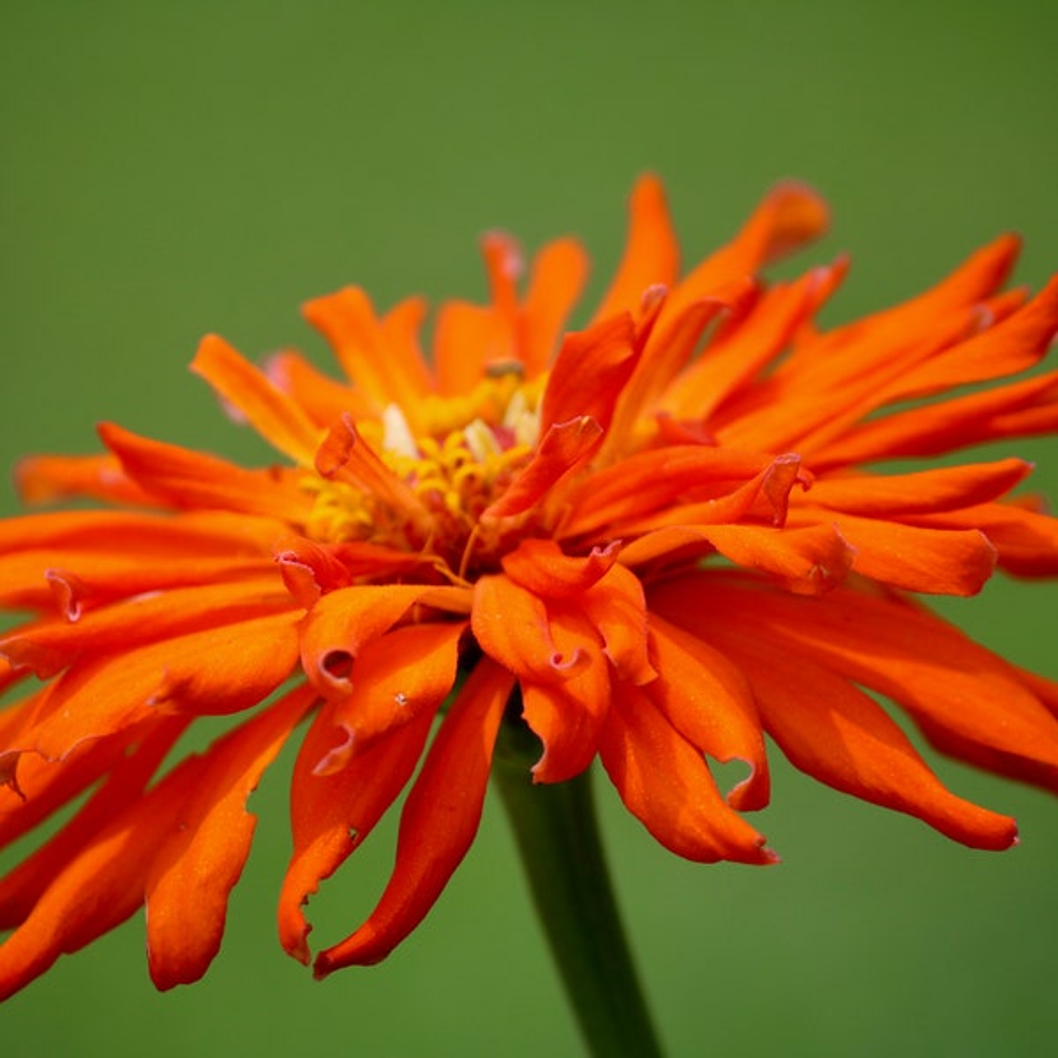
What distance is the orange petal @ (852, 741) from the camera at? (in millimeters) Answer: 161 millimetres
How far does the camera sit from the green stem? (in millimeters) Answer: 185 millimetres
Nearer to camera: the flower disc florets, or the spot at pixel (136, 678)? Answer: the spot at pixel (136, 678)
